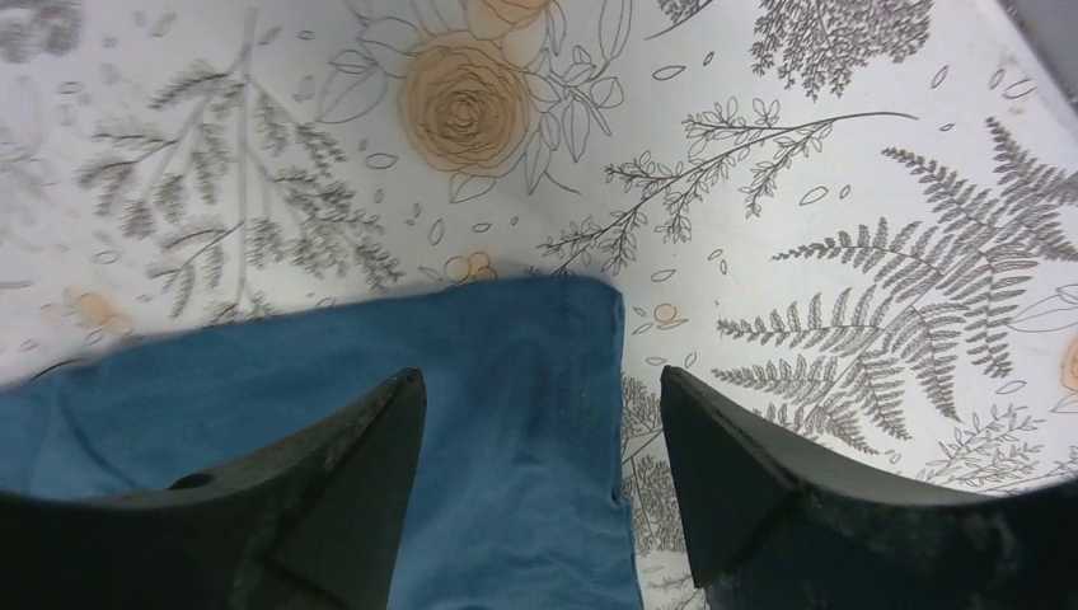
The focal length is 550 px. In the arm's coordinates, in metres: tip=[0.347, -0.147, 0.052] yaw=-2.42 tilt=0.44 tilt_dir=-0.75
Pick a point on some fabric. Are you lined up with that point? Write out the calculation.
Fabric: pixel (518, 528)
Going straight down, the gripper lands at: (548, 310)
Error right in the image ≈ -0.014 m
Error up in the image ≈ -0.106 m
Image right, in the arm's axes = (cos(yaw), sin(yaw)) = (cos(-2.42), sin(-2.42)) = (-0.751, -0.661)
Image up, in the arm's axes = (-sin(yaw), cos(yaw)) = (0.661, -0.751)
Move = error right × image right + error up × image up = -0.014 × (-0.751, -0.661) + (-0.106) × (0.661, -0.751) = (-0.060, 0.089) m
Target = tip + move = (0.347, -0.147) + (-0.060, 0.089) = (0.287, -0.058) m
Length of the move = √((-0.060)² + 0.089²) = 0.107 m
Lined up (within 0.02 m)? 0.107 ≥ 0.02, so no
